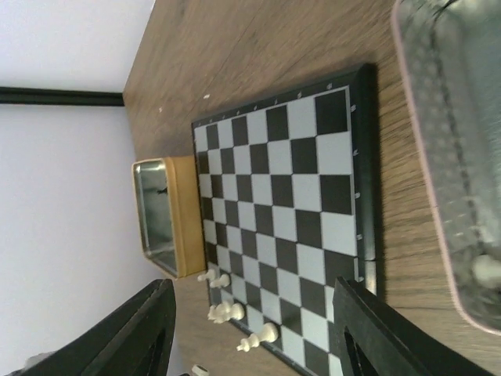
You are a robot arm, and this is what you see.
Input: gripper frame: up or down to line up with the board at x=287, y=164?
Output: The gripper should go down.
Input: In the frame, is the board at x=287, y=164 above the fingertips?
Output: Yes.
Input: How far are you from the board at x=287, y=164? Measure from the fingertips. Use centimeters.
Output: Close to 19.9 centimetres.
